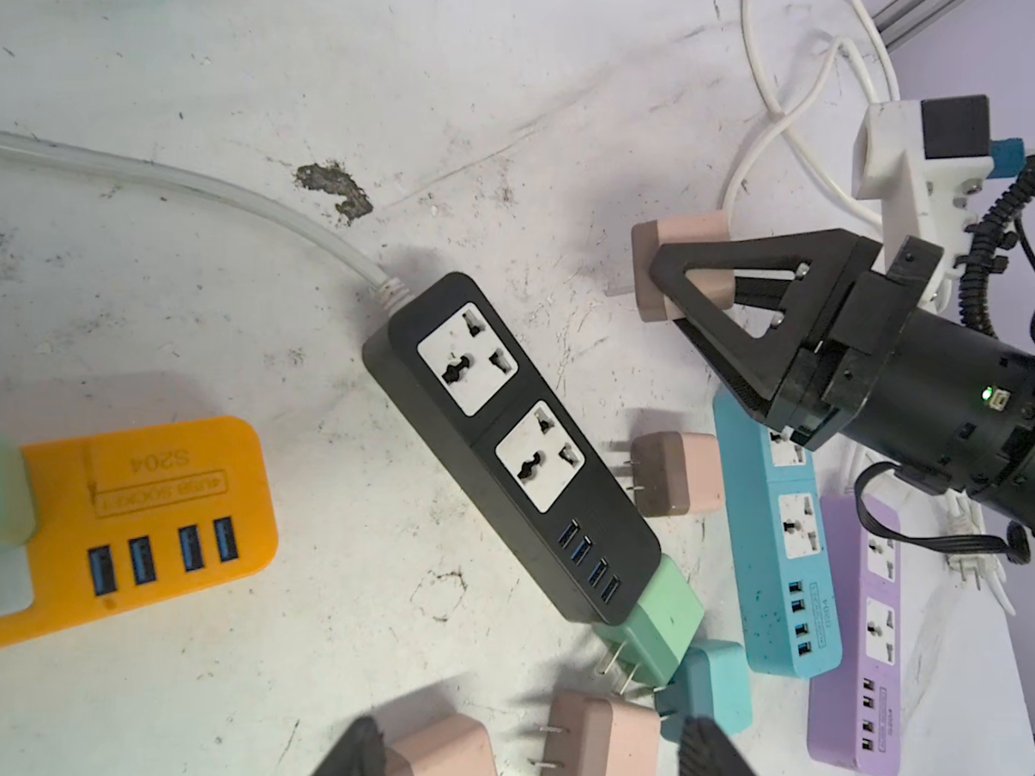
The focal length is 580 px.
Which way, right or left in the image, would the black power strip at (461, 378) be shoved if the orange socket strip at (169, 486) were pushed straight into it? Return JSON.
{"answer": "right"}

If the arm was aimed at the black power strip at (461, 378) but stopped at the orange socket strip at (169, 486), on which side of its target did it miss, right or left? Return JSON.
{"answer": "left"}

